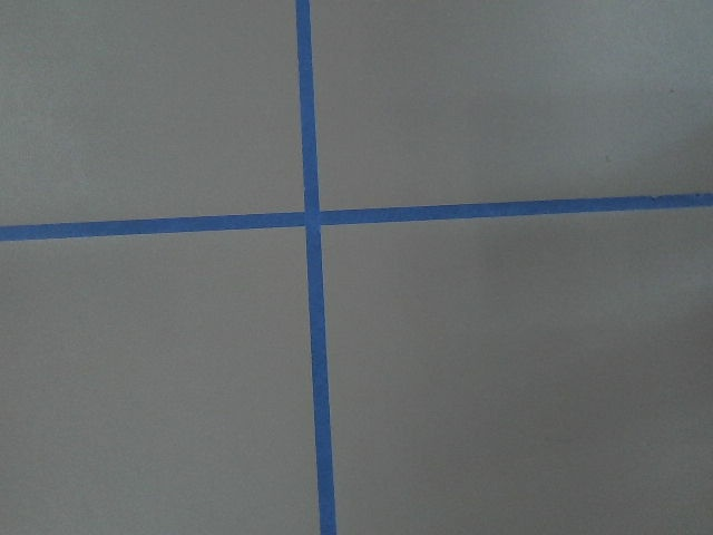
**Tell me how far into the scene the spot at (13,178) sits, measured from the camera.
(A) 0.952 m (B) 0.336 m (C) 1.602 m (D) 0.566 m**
B

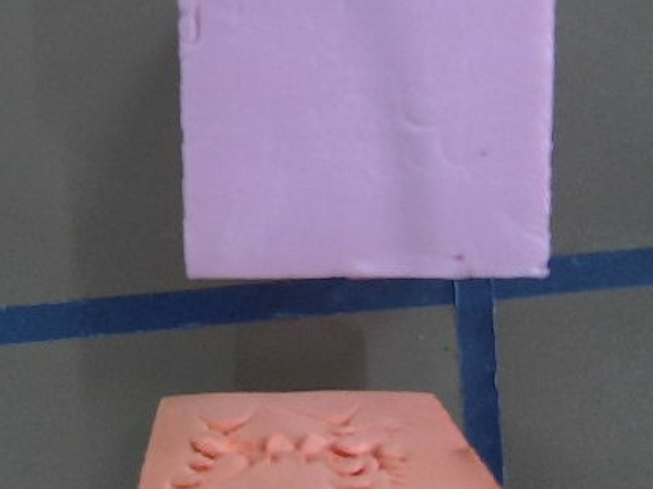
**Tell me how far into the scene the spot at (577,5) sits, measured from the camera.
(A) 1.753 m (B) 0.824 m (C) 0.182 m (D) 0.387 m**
C

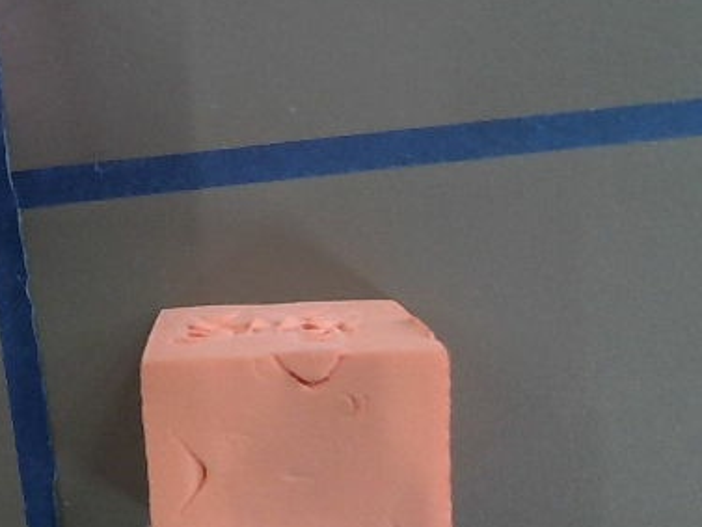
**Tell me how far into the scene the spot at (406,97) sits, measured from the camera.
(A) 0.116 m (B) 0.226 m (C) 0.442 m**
B

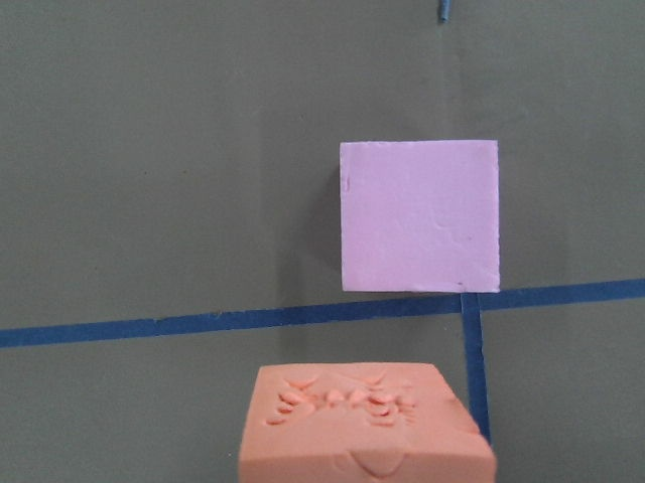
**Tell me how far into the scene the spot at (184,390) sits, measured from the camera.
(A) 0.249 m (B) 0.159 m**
A

